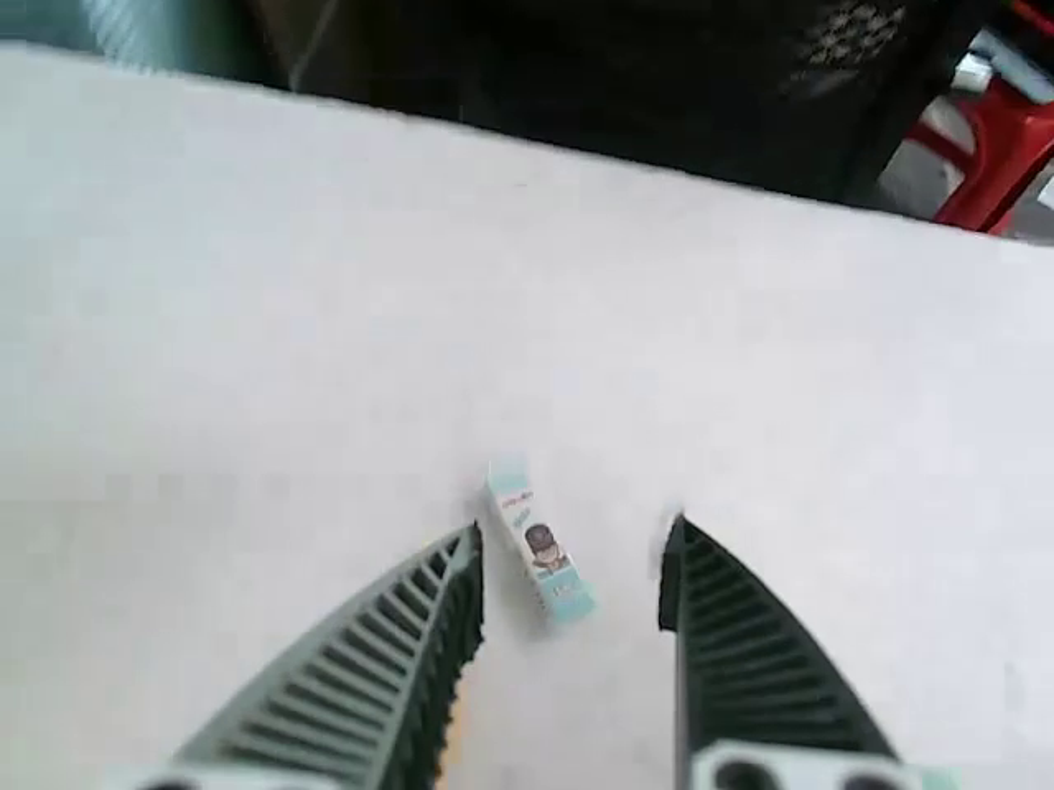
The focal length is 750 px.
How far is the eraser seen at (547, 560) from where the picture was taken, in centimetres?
Around 24.6 cm.
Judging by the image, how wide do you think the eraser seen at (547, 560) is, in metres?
0.014 m or so.
